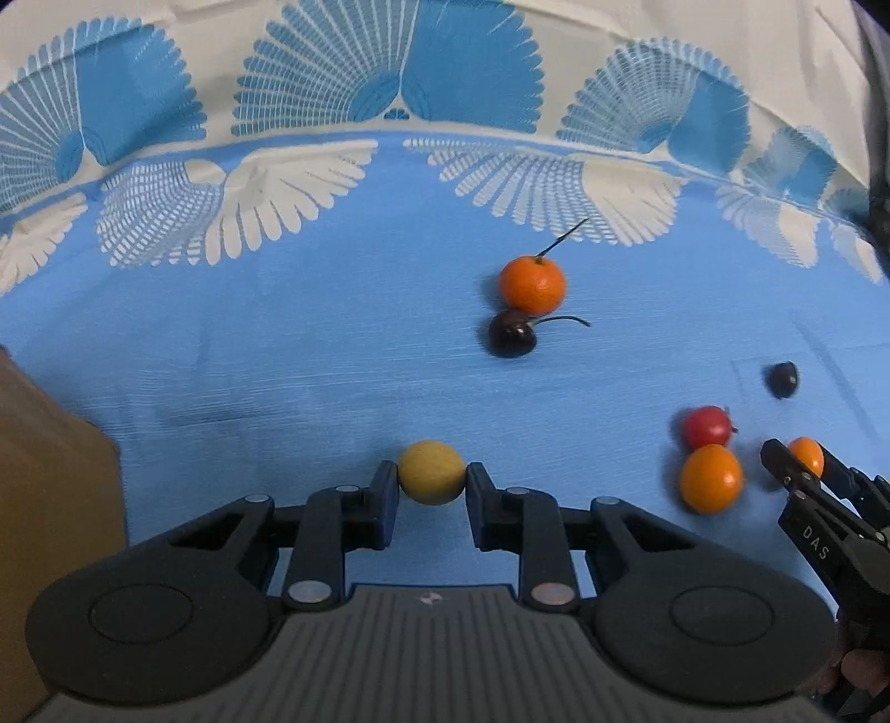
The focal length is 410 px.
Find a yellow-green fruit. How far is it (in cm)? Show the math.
Position in the image: (431, 468)
Endpoints: (431, 440), (431, 504)
Apparent span = 504 - 440 = 64 px
Actual span ≈ 2.3 cm
Depth = focal length · actual span / apparent span = 410 · 2.3 / 64 = 14.7 cm
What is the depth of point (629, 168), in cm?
34.6
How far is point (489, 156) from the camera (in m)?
0.316
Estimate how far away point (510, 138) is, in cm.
33.7
